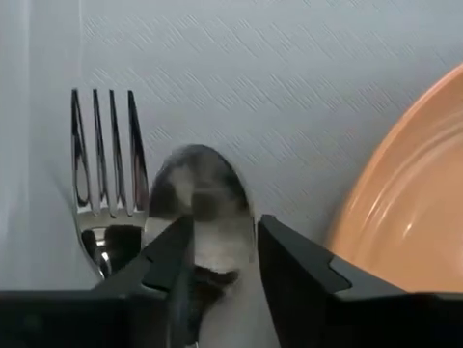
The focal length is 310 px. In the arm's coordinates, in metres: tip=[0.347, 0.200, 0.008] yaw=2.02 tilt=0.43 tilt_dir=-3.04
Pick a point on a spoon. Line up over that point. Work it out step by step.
Spoon: pixel (201, 207)
Spot straight below the gripper: (223, 226)
Offset right in the picture ≈ -0.009 m
Offset up in the picture ≈ 0.007 m
Picture right, in the arm's axes = (cos(yaw), sin(yaw)) = (cos(2.02), sin(2.02)) = (-0.434, 0.901)
Picture up, in the arm's axes = (-sin(yaw), cos(yaw)) = (-0.901, -0.434)
Move = offset right × picture right + offset up × picture up = -0.009 × (-0.434, 0.901) + 0.007 × (-0.901, -0.434) = (-0.002, -0.011) m
Goal = tip + move = (0.347, 0.200) + (-0.002, -0.011) = (0.345, 0.189) m
Length of the move = √((-0.002)² + (-0.011)²) = 0.011 m
Lined up before moving (within 0.02 m)? 0.011 < 0.02, so yes
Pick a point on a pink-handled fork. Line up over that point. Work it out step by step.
Pink-handled fork: pixel (118, 238)
Spot straight below the gripper: (223, 226)
Offset right in the picture ≈ -0.041 m
Offset up in the picture ≈ -0.005 m
Picture right, in the arm's axes = (cos(yaw), sin(yaw)) = (cos(2.02), sin(2.02)) = (-0.434, 0.901)
Picture up, in the arm's axes = (-sin(yaw), cos(yaw)) = (-0.901, -0.434)
Move = offset right × picture right + offset up × picture up = -0.041 × (-0.434, 0.901) + (-0.005) × (-0.901, -0.434) = (0.022, -0.035) m
Goal = tip + move = (0.347, 0.200) + (0.022, -0.035) = (0.369, 0.165) m
Length of the move = √(0.022² + (-0.035)²) = 0.041 m
Lined up before moving (within 0.02 m)? 0.041 ≥ 0.02, so no
